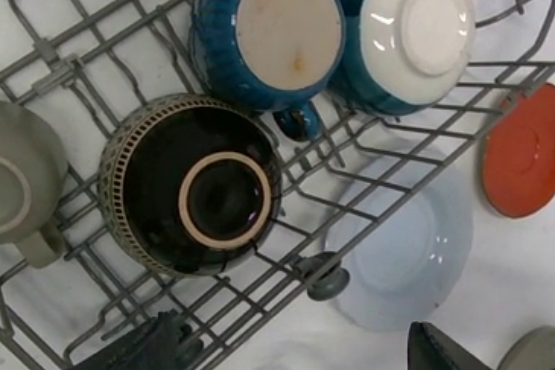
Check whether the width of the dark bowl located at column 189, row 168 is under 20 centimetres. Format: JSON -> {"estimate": true}
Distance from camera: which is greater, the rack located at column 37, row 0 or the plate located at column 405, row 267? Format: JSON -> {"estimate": "plate"}
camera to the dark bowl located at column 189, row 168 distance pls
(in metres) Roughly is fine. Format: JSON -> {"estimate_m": 0.31}
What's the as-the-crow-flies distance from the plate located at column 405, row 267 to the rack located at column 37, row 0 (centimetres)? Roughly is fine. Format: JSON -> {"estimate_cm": 32}
